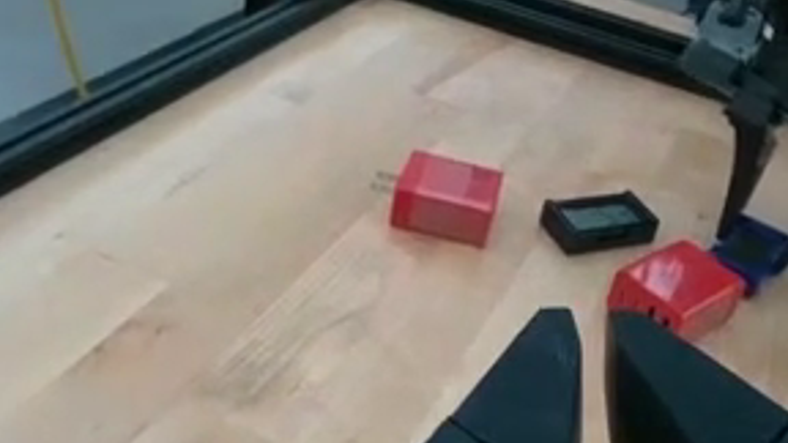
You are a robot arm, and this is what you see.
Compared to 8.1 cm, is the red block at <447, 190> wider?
No
